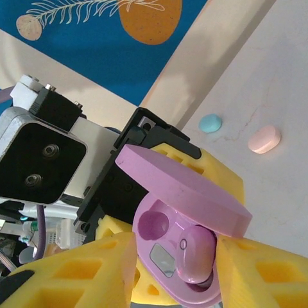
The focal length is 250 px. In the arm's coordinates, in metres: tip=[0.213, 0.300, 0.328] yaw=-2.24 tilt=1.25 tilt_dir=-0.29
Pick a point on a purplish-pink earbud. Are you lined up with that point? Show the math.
Purplish-pink earbud: at (196, 253)
Going straight down, the gripper lands at: (183, 246)
Offset right in the picture ~ 0.005 m
Offset up in the picture ~ -0.003 m
Picture right, in the arm's axes = (cos(yaw), sin(yaw)) = (cos(-2.24), sin(-2.24)) = (-0.620, -0.784)
Picture up, in the arm's axes = (-sin(yaw), cos(yaw)) = (0.784, -0.620)
Move = offset right * picture right + offset up * picture up = 0.005 * (-0.620, -0.784) + (-0.003) * (0.784, -0.620) = (-0.005, -0.002) m
Target = tip + move = (0.213, 0.300) + (-0.005, -0.002) = (0.208, 0.298) m
Distance to move = sqrt((-0.005)**2 + (-0.002)**2) = 0.005 m
Lined up (within 0.02 m)? 0.005 < 0.02, so yes
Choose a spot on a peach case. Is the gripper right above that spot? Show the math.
Peach case: at (265, 139)
Going straight down, the gripper lands at: (183, 246)
Offset right in the picture ~ -0.085 m, ignoring height (the point only appears right of the landing spot because of the viewpoint)
Offset up in the picture ~ 0.258 m
Picture right, in the arm's axes = (cos(yaw), sin(yaw)) = (cos(-2.24), sin(-2.24)) = (-0.620, -0.784)
Picture up, in the arm's axes = (-sin(yaw), cos(yaw)) = (0.784, -0.620)
Move = offset right * picture right + offset up * picture up = -0.085 * (-0.620, -0.784) + 0.258 * (0.784, -0.620) = (0.255, -0.093) m
Target = tip + move = (0.213, 0.300) + (0.255, -0.093) = (0.468, 0.207) m
Distance to move = sqrt(0.255**2 + (-0.093)**2) = 0.271 m
Lined up (within 0.02 m)? 0.271 >= 0.02, so no
